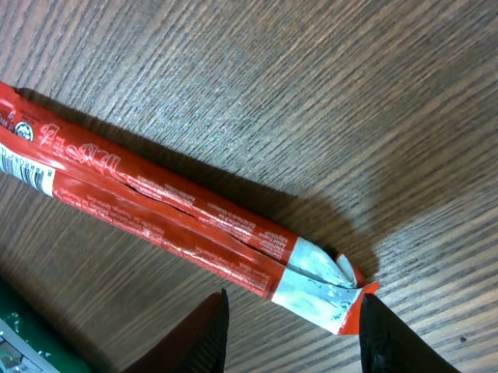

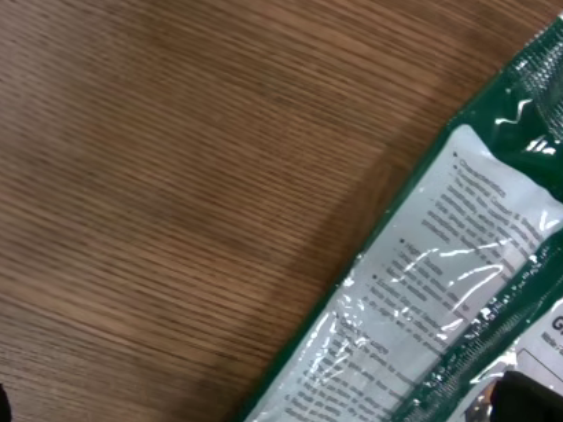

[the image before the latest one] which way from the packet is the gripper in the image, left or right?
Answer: right
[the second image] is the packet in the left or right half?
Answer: right
